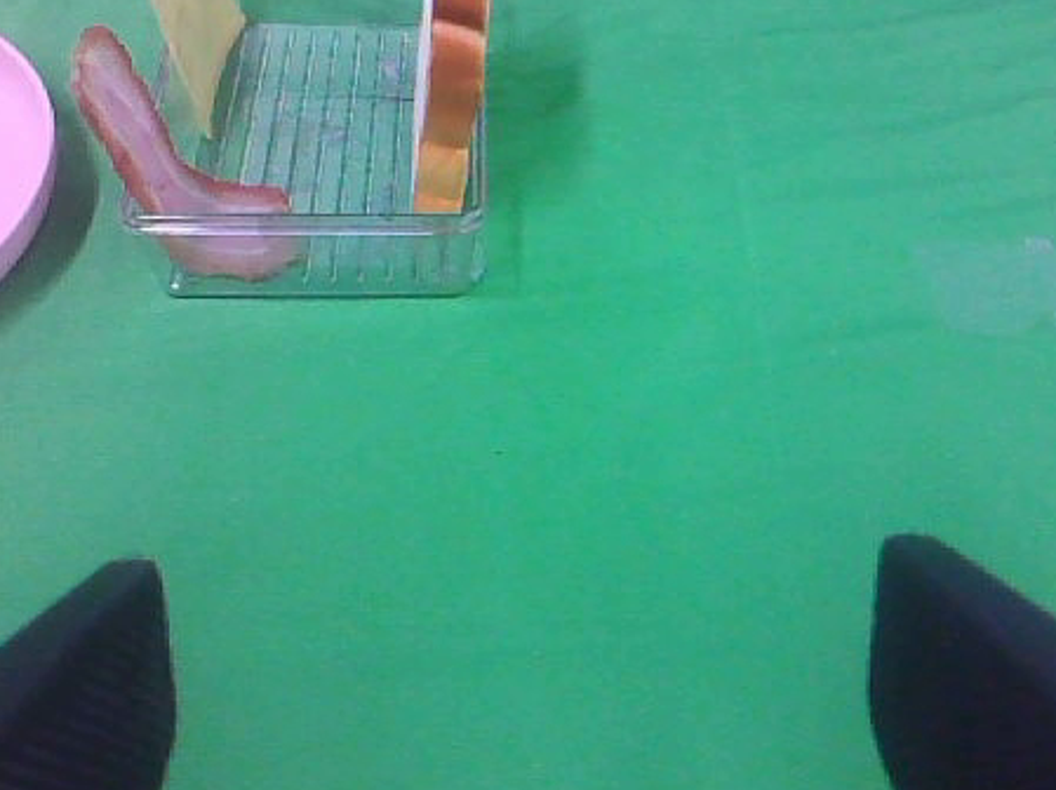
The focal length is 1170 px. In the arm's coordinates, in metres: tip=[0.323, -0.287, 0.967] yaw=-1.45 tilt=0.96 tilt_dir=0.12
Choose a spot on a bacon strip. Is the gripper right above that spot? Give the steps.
Bacon strip: at (114, 97)
Going straight down, the gripper lands: below the picture
Gap right in the picture ~ -0.133 m
Gap up in the picture ~ 0.264 m
Picture right, in the arm's axes = (cos(yaw), sin(yaw)) = (cos(-1.45), sin(-1.45)) = (0.121, -0.993)
Picture up, in the arm's axes = (-sin(yaw), cos(yaw)) = (0.993, 0.121)
Move = gap right * picture right + gap up * picture up = -0.133 * (0.121, -0.993) + 0.264 * (0.993, 0.121) = (0.246, 0.164) m
Goal = tip + move = (0.323, -0.287) + (0.246, 0.164) = (0.569, -0.123) m
Distance to move = sqrt(0.246**2 + 0.164**2) = 0.296 m
Lined up (within 0.02 m)? 0.296 >= 0.02, so no
